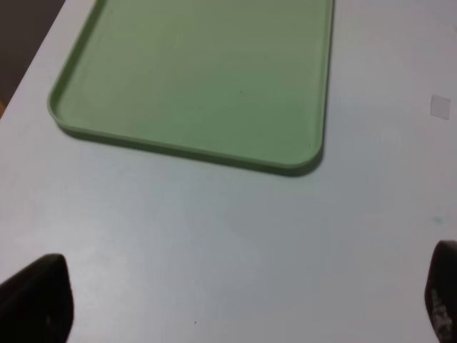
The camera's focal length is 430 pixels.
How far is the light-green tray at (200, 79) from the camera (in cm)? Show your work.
Real size ≈ 24.9 cm
Edges: (63, 68), (326, 88)
Size in pixels = √((326 - 63)² + (88 - 68)²) = 264 px
Distance = focal length × real size / size in pixels = 430 × 24.9 / 264 = 40.6 cm
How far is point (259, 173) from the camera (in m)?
0.375
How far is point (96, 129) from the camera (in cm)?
38.6
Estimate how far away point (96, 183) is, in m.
0.366
